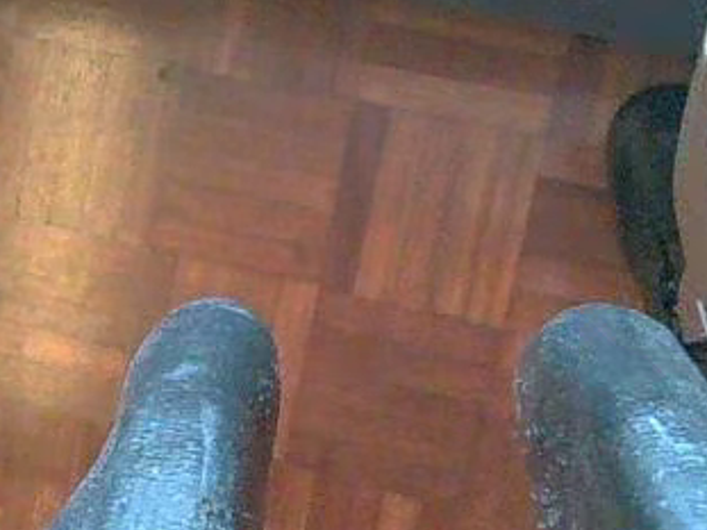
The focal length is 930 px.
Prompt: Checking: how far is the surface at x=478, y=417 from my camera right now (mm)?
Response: 622 millimeters

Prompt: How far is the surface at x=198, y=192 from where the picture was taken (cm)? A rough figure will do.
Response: 64 centimeters

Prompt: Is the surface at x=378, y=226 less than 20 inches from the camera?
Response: Nope

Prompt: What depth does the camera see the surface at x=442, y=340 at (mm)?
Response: 623 millimeters

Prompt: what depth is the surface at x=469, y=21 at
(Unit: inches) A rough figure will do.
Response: 24 inches

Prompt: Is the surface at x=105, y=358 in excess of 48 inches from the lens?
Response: Nope

